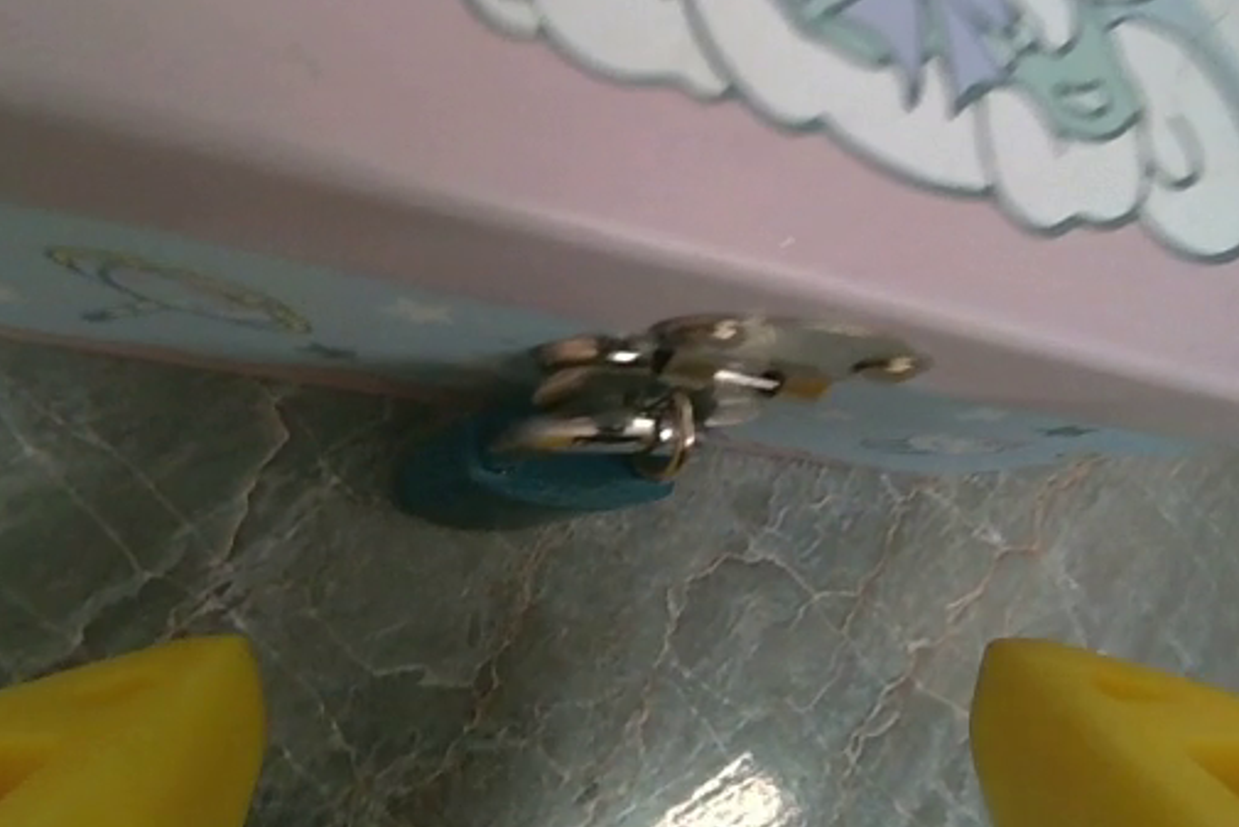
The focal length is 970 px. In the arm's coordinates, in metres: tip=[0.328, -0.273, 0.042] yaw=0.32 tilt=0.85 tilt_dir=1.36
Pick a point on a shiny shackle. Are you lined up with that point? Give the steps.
Shiny shackle: at (621, 430)
Spot straight below the gripper: (496, 661)
Offset right in the picture ≈ -0.005 m, ignoring height (the point only appears right of the landing spot because of the viewpoint)
Offset up in the picture ≈ 0.023 m
Picture right, in the arm's axes = (cos(yaw), sin(yaw)) = (cos(0.32), sin(0.32)) = (0.949, 0.315)
Picture up, in the arm's axes = (-sin(yaw), cos(yaw)) = (-0.315, 0.949)
Move = offset right * picture right + offset up * picture up = -0.005 * (0.949, 0.315) + 0.023 * (-0.315, 0.949) = (-0.012, 0.020) m
Goal = tip + move = (0.328, -0.273) + (-0.012, 0.020) = (0.316, -0.253) m
Length of the move = sqrt((-0.012)^2 + 0.020^2) = 0.023 m
Lined up (within 0.02 m)? 0.023 >= 0.02, so no
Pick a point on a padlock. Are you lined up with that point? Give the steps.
Padlock: at (531, 462)
Spot straight below the gripper: (496, 661)
Offset right in the picture ≈ -0.009 m, ignoring height (the point only appears right of the landing spot because of the viewpoint)
Offset up in the picture ≈ 0.022 m
Picture right, in the arm's axes = (cos(yaw), sin(yaw)) = (cos(0.32), sin(0.32)) = (0.949, 0.315)
Picture up, in the arm's axes = (-sin(yaw), cos(yaw)) = (-0.315, 0.949)
Move = offset right * picture right + offset up * picture up = -0.009 * (0.949, 0.315) + 0.022 * (-0.315, 0.949) = (-0.015, 0.018) m
Goal = tip + move = (0.328, -0.273) + (-0.015, 0.018) = (0.313, -0.255) m
Length of the move = sqrt((-0.015)^2 + 0.018^2) = 0.023 m
Lined up (within 0.02 m)? 0.023 >= 0.02, so no
